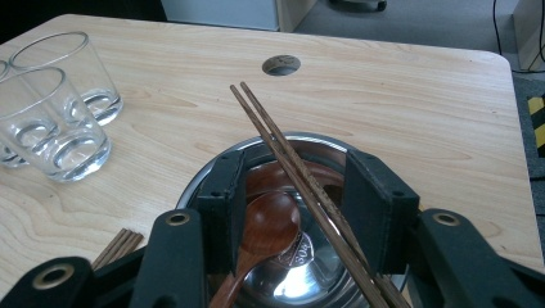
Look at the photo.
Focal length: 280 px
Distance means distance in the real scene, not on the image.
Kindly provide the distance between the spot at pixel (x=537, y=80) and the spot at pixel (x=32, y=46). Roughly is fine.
64 in
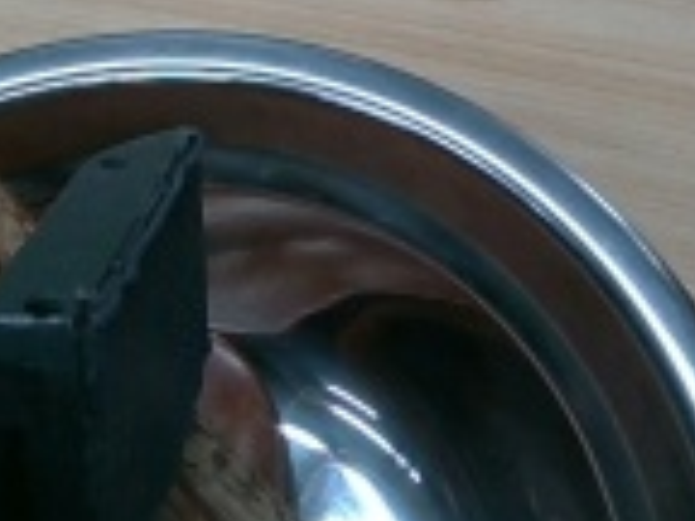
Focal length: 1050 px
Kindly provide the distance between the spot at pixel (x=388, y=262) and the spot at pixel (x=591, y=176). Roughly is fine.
2 in
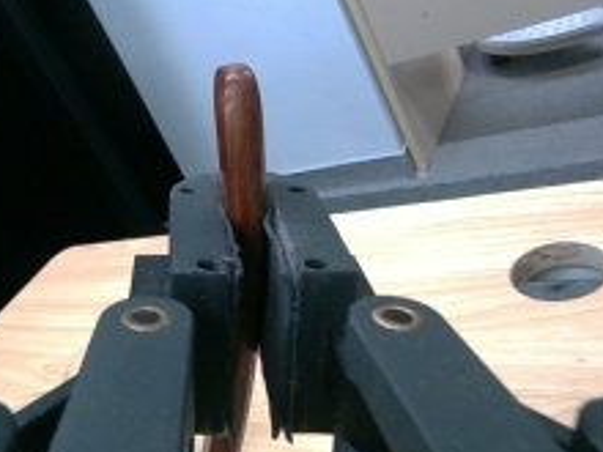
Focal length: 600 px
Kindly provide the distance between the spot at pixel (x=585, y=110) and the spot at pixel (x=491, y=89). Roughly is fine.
14 in
